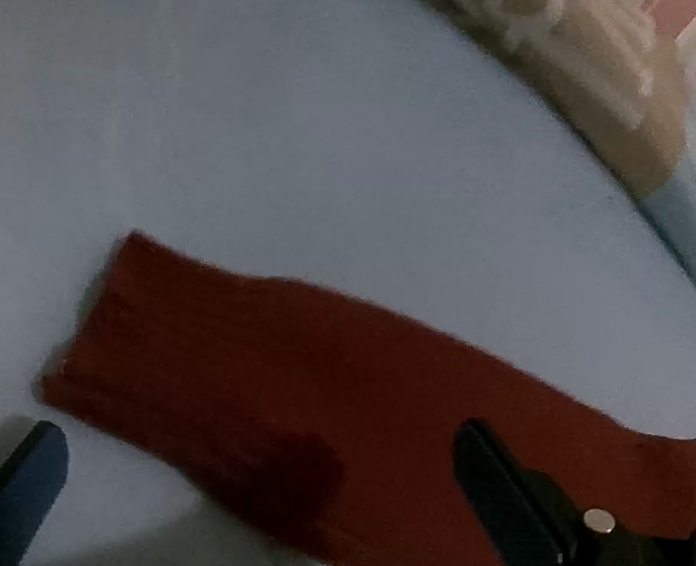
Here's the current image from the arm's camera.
Question: Locate the sheet with one point.
Answer: (182,126)

Question: Which is closer to where the photo was taken from, point (298,121) or point (625,261)?
Answer: Point (298,121).

Question: Give me the direct distance from point (454,381) to point (360,439).
Answer: 2.2 inches.

